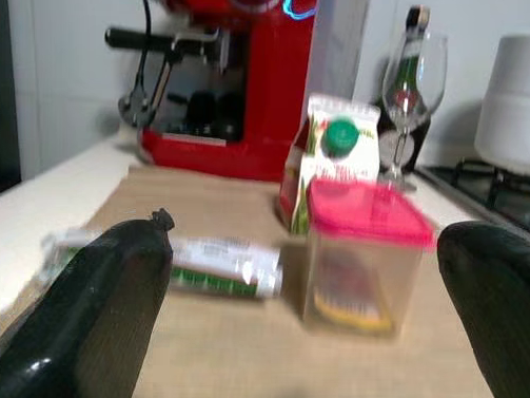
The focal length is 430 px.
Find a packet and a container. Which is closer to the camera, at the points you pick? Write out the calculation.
Packet: at (335, 146), depth ≈ 32.6 cm
Container: at (370, 238), depth ≈ 19.4 cm
Comparison: 19.4 < 32.6
Closer: container
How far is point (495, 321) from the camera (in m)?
0.078
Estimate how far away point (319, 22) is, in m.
0.446
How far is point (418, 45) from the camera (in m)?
0.568
